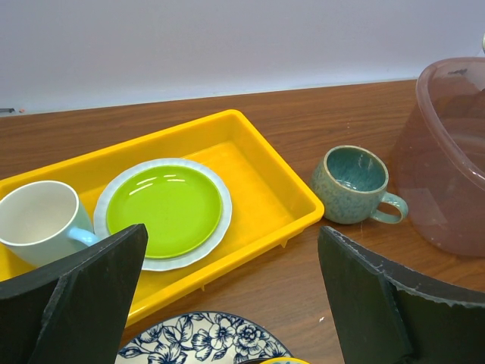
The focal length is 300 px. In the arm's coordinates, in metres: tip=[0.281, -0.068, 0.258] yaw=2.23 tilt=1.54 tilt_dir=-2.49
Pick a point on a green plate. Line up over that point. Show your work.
Green plate: pixel (177, 202)
Spot straight below the gripper: (224, 334)
Error right in the picture ≈ -0.074 m
Error up in the picture ≈ 0.177 m
Picture right, in the arm's axes = (cos(yaw), sin(yaw)) = (cos(2.23), sin(2.23)) = (-0.612, 0.790)
Picture up, in the arm's axes = (-sin(yaw), cos(yaw)) = (-0.790, -0.612)
Move = error right × picture right + error up × picture up = -0.074 × (-0.612, 0.790) + 0.177 × (-0.790, -0.612) = (-0.095, -0.167) m
Target = tip + move = (0.281, -0.068) + (-0.095, -0.167) = (0.186, -0.235) m
Length of the move = √((-0.095)² + (-0.167)²) = 0.192 m
Already lined up (within 0.02 m)? 0.192 ≥ 0.02, so no
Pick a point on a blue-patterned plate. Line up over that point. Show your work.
Blue-patterned plate: pixel (194, 337)
Spot straight below the gripper: (224, 334)
Error right in the picture ≈ -0.030 m
Error up in the picture ≈ -0.005 m
Picture right, in the arm's axes = (cos(yaw), sin(yaw)) = (cos(2.23), sin(2.23)) = (-0.612, 0.790)
Picture up, in the arm's axes = (-sin(yaw), cos(yaw)) = (-0.790, -0.612)
Move = error right × picture right + error up × picture up = -0.030 × (-0.612, 0.790) + (-0.005) × (-0.790, -0.612) = (0.022, -0.021) m
Target = tip + move = (0.281, -0.068) + (0.022, -0.021) = (0.303, -0.089) m
Length of the move = √(0.022² + (-0.021)²) = 0.030 m
Already lined up (within 0.02 m)? 0.030 ≥ 0.02, so no
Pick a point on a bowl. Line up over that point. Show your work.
Bowl: pixel (438, 153)
Spot straight below the gripper: (224, 334)
Error right in the picture ≈ 0.261 m
Error up in the picture ≈ 0.190 m
Picture right, in the arm's axes = (cos(yaw), sin(yaw)) = (cos(2.23), sin(2.23)) = (-0.612, 0.790)
Picture up, in the arm's axes = (-sin(yaw), cos(yaw)) = (-0.790, -0.612)
Move = error right × picture right + error up × picture up = 0.261 × (-0.612, 0.790) + 0.190 × (-0.790, -0.612) = (-0.310, 0.090) m
Target = tip + move = (0.281, -0.068) + (-0.310, 0.090) = (-0.029, 0.022) m
Length of the move = √((-0.310)² + 0.090²) = 0.323 m
Already lined up (within 0.02 m)? 0.323 ≥ 0.02, so no
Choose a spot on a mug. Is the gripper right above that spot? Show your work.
Mug: pixel (349, 178)
Spot straight below the gripper: (224, 334)
Error right in the picture ≈ 0.194 m
Error up in the picture ≈ 0.239 m
Picture right, in the arm's axes = (cos(yaw), sin(yaw)) = (cos(2.23), sin(2.23)) = (-0.612, 0.790)
Picture up, in the arm's axes = (-sin(yaw), cos(yaw)) = (-0.790, -0.612)
Move = error right × picture right + error up × picture up = 0.194 × (-0.612, 0.790) + 0.239 × (-0.790, -0.612) = (-0.308, 0.007) m
Target = tip + move = (0.281, -0.068) + (-0.308, 0.007) = (-0.027, -0.061) m
Length of the move = √((-0.308)² + 0.007²) = 0.308 m
Lined up (within 0.02 m)? 0.308 ≥ 0.02, so no
